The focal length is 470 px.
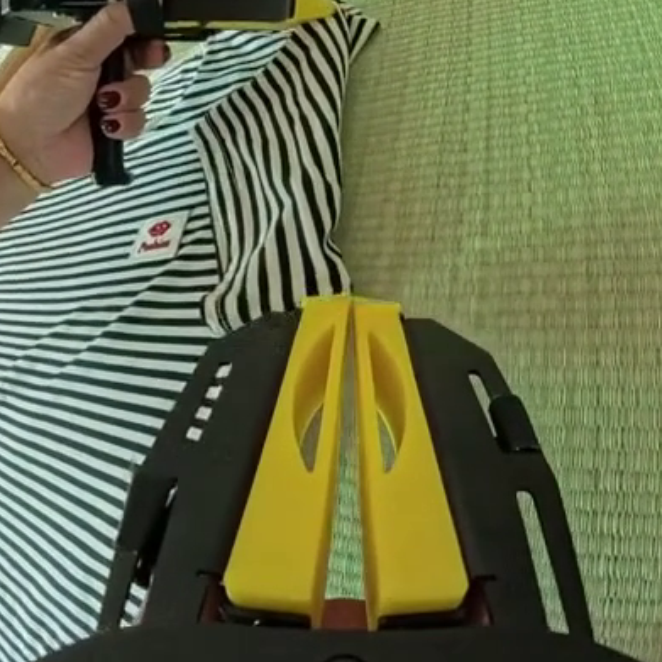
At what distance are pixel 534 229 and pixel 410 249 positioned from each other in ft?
0.210

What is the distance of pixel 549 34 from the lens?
247 millimetres

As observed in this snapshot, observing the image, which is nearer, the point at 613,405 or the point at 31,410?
the point at 613,405

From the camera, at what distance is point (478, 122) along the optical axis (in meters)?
0.250

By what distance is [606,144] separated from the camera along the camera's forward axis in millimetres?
206

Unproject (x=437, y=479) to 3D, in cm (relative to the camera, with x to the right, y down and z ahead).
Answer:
(1.8, 2.5, 7.5)

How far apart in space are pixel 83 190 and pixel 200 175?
18.0 centimetres

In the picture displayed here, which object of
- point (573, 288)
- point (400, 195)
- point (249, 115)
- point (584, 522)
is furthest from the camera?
point (249, 115)

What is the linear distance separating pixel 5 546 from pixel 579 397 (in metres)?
0.409

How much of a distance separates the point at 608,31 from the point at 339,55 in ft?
0.608

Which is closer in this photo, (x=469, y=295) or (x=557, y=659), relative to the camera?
(x=557, y=659)

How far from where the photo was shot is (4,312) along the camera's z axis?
1.410 feet

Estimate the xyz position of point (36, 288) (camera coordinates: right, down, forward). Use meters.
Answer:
(-0.291, -0.040, 0.411)

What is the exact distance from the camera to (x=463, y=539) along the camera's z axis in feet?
0.218

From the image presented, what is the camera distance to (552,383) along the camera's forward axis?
0.605 ft

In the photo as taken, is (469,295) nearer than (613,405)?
No

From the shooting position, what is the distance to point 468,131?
25.1 centimetres

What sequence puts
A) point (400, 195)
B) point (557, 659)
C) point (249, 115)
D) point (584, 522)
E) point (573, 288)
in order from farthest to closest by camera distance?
point (249, 115)
point (400, 195)
point (573, 288)
point (584, 522)
point (557, 659)

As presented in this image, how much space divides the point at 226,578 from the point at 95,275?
0.363 metres

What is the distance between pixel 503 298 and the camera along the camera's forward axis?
0.684 feet

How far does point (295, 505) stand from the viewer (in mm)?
72

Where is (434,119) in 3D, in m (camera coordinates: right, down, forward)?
(0.063, -0.129, 0.266)

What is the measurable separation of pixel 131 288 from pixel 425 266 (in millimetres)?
222
